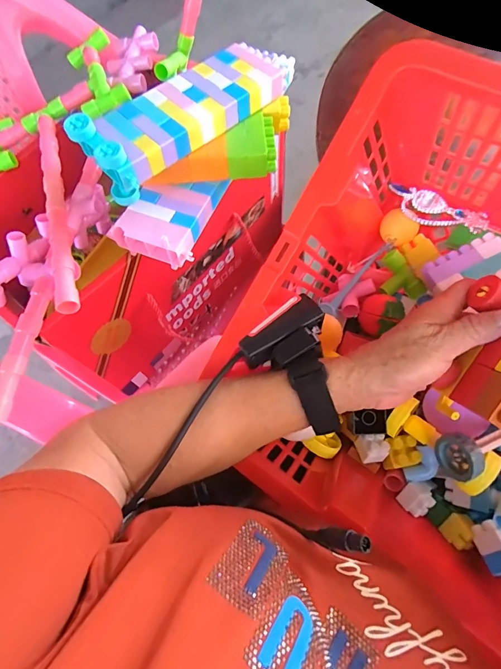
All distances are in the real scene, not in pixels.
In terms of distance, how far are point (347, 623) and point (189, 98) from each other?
0.419 metres

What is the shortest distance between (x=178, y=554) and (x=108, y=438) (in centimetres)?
10.0

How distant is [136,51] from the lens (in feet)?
1.550

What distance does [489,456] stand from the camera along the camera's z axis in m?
0.316

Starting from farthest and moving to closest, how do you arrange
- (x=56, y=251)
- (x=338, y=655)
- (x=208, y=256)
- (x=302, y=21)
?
(x=302, y=21), (x=208, y=256), (x=56, y=251), (x=338, y=655)

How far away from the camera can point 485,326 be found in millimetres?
253

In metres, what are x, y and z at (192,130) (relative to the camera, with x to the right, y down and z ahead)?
(-0.053, -0.185, 0.334)

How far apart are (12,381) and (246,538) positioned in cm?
24.0

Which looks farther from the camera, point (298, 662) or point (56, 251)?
point (56, 251)

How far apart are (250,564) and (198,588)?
34 mm

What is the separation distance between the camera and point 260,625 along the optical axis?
0.176m

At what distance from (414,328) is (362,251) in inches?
7.31

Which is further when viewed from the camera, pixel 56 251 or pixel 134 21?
pixel 134 21

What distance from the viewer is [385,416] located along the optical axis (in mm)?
348

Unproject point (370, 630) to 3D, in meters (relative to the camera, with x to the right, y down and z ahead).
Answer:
(0.068, 0.167, 0.208)

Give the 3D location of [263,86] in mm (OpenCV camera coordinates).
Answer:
(12, -236, 350)

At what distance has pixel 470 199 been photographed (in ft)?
1.211

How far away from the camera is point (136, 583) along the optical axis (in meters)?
0.177

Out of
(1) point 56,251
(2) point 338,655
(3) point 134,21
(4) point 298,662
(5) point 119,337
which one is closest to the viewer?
(4) point 298,662

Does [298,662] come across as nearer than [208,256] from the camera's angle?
Yes

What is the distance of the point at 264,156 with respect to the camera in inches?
13.62

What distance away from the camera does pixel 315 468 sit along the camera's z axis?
34.5 cm

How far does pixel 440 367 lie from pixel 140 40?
1.751 ft
